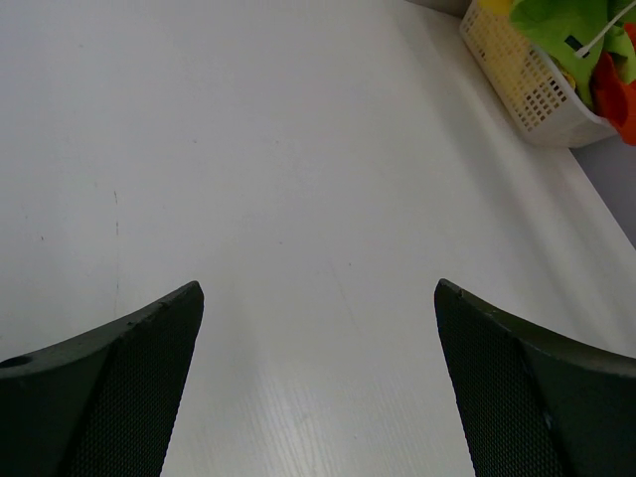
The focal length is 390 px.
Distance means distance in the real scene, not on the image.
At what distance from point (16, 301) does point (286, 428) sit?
0.612 feet

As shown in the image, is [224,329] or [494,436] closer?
[494,436]

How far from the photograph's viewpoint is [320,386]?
0.950 feet

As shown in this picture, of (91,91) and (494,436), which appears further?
(91,91)

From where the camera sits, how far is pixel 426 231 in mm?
426

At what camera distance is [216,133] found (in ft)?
1.159

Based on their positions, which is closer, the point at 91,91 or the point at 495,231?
the point at 91,91

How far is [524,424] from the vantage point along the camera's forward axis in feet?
0.273

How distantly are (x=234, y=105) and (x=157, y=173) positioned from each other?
0.114 metres

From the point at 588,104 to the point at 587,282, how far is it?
10.51 inches

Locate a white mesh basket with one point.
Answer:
(522,83)

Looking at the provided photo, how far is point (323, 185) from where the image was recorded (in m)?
0.385

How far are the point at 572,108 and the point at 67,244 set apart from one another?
0.646 meters

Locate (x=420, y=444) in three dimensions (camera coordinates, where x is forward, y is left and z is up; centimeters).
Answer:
(30.4, -8.0, -16.4)

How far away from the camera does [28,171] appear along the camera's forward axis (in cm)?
26.4

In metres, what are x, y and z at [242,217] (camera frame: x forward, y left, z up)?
(0.326, 0.066, 0.018)

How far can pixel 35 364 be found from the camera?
72 millimetres

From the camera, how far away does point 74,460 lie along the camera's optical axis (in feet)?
0.239
